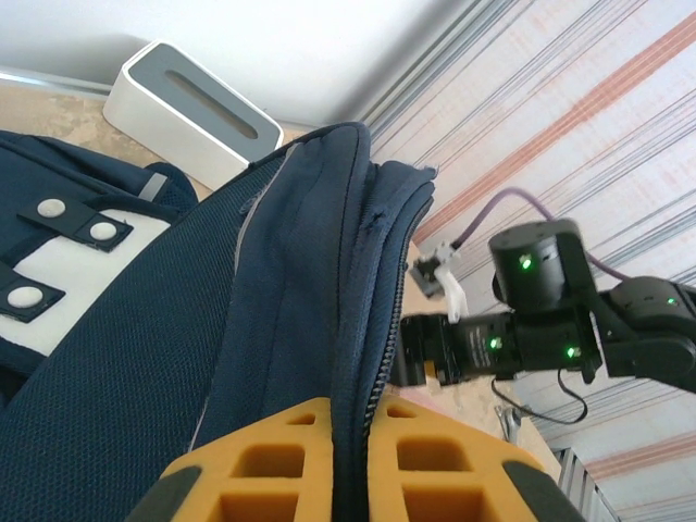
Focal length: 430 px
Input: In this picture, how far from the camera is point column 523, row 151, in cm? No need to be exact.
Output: 72 cm.
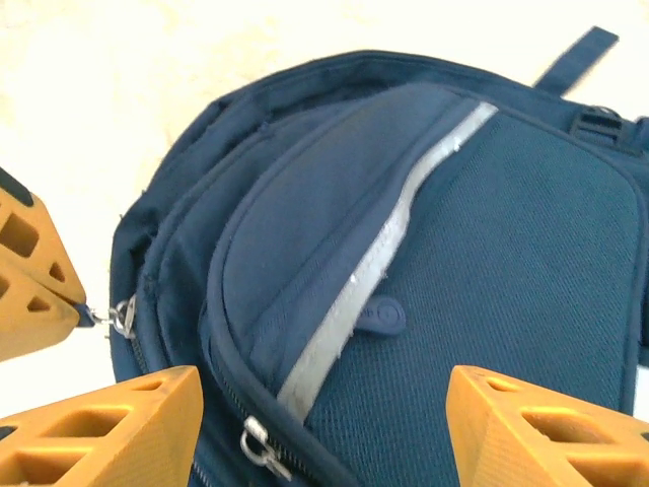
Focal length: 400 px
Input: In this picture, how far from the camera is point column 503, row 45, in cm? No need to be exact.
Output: 36 cm.
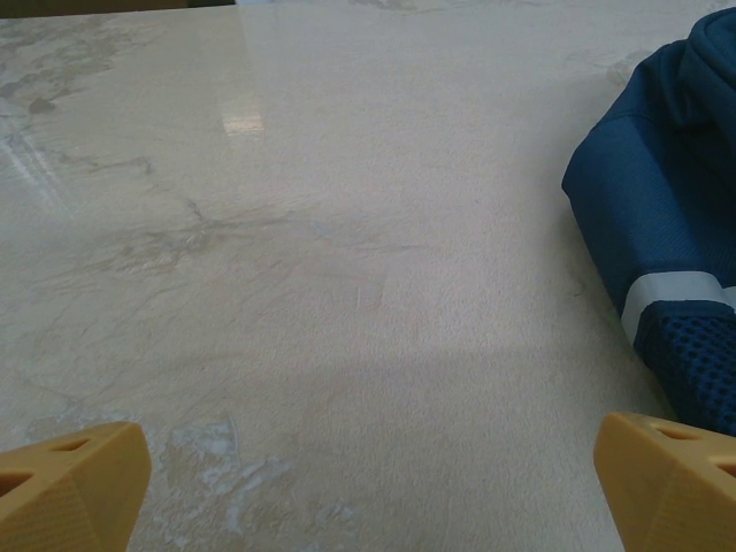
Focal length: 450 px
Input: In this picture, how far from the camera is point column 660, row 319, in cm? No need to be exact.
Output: 13 cm.
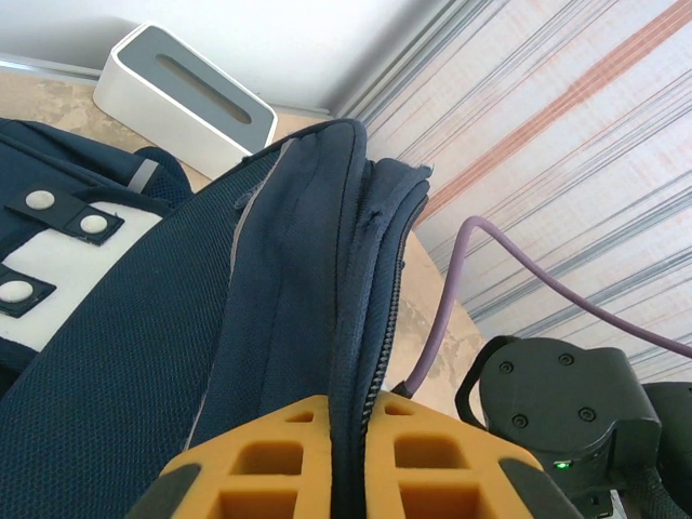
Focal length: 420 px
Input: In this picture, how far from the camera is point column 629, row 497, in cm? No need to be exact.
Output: 20 cm.
